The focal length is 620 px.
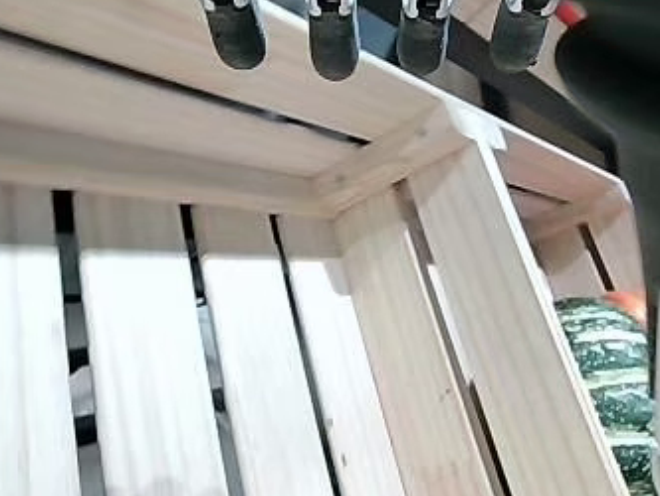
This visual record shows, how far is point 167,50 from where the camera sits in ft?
0.98

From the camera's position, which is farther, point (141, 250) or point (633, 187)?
point (141, 250)

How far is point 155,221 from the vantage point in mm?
383

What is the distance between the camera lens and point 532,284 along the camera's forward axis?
15.77 inches

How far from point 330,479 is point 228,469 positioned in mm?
84

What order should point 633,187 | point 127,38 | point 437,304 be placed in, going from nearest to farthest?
point 633,187 → point 127,38 → point 437,304

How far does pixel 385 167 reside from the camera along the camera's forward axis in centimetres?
44.8

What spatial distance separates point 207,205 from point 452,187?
17.2cm

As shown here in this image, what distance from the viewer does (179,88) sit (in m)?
0.33

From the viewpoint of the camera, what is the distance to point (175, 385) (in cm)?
35.8

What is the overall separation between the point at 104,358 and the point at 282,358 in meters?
0.12

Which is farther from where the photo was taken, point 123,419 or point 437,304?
point 437,304

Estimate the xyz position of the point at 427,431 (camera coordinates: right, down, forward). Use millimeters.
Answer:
(69, 129, 445)

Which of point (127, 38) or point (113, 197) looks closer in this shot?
point (127, 38)

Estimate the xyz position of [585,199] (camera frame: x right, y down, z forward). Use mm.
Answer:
(319, -60, 751)

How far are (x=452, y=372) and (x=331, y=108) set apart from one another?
0.20 m

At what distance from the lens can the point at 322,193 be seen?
1.564ft

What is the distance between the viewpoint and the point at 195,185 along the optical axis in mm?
406

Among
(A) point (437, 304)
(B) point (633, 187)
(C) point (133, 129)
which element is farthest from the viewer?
(A) point (437, 304)

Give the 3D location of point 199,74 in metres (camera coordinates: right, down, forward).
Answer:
(-0.067, -0.090, 0.321)

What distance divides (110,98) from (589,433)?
1.090 ft

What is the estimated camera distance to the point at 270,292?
0.43 metres

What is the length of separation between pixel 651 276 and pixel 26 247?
1.004 feet
